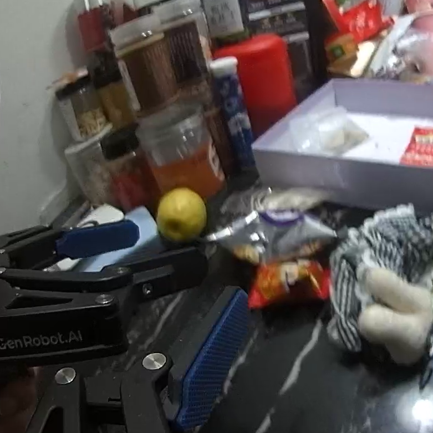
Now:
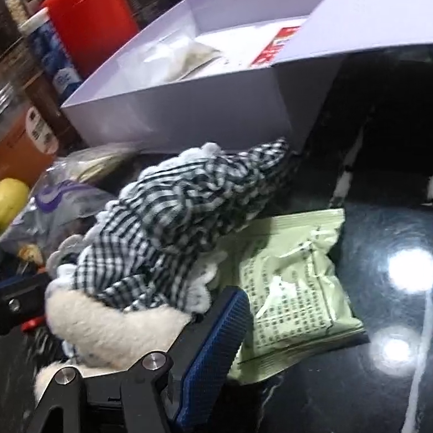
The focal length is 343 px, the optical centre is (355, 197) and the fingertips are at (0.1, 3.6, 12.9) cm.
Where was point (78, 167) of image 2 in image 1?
[291, 200]
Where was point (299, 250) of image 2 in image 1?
out of view
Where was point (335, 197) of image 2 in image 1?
out of view
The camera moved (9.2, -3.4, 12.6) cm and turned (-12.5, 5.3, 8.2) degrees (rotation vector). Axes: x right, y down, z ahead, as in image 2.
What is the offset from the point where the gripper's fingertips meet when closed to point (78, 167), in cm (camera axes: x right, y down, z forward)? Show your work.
Match in image 1: (291, 200)
Lens distortion: too large to triangulate
Estimated depth: about 16.3 cm
Right of the camera: about -17.5 cm
Down from the camera: about -1.9 cm
Offset = (right, down, depth) - fingertips = (-17.5, -1.9, 16.3) - (0.1, 3.6, 12.9) = (-17.6, -5.5, 3.4) cm
Between the fingers? no
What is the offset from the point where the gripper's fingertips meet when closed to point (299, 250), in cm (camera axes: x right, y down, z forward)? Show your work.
Match in image 1: out of view, so can't triangulate
Estimated depth: about 13.4 cm
Right of the camera = (x - centre x) * depth / focal length = (299 - 355) * 13.4 / 343 = -2.2 cm
Down from the camera = (y - centre y) * depth / focal length = (250 - 197) * 13.4 / 343 = 2.1 cm
Offset = (right, down, depth) - fingertips = (-2.2, 2.1, 13.4) - (0.1, 3.6, 12.9) = (-2.3, -1.5, 0.5) cm
Between the fingers? maybe
